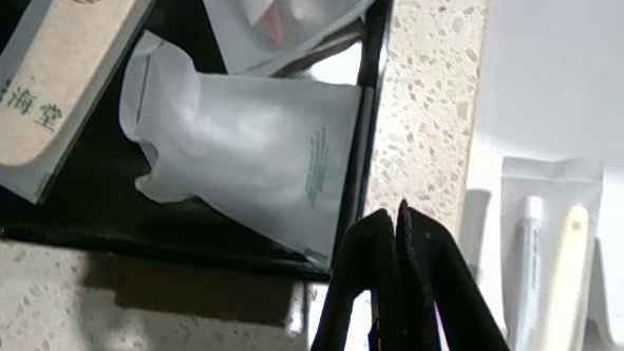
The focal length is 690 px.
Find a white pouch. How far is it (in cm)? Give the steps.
Position in the image: (241, 136)
Endpoints: (120, 119), (345, 177)
Size in pixels = √((345 − 120)² + (177 − 119)²) = 232 px
Real size ≈ 8.2 cm
Depth = focal length × real size ÷ size in pixels = 690 × 8.2 ÷ 232 = 24.4 cm
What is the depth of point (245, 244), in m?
0.260
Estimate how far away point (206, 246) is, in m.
0.257
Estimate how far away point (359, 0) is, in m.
0.251
